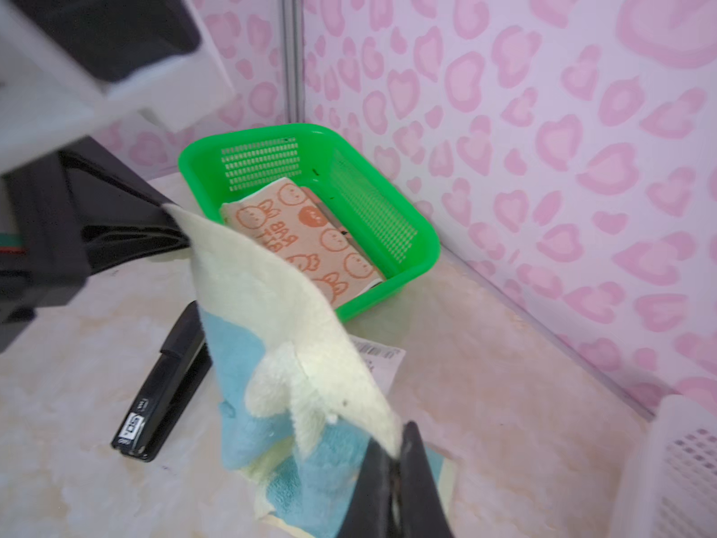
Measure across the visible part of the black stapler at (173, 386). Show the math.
True span ~ 5.2 cm
Opposite edges: (149, 373), (192, 396)
Apparent span = sqrt((192 - 149)**2 + (396 - 373)**2) = 49 px
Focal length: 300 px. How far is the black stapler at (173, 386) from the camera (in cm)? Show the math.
Distance from the camera = focal length * true span / apparent span = 300 * 5.2 / 49 = 31.8 cm
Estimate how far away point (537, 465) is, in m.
0.367
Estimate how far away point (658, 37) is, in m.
0.300
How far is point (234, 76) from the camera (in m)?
0.609
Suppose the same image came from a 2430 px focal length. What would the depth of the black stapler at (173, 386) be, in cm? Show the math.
Distance from the camera = focal length * true span / apparent span = 2430 * 5.2 / 49 = 257.9 cm
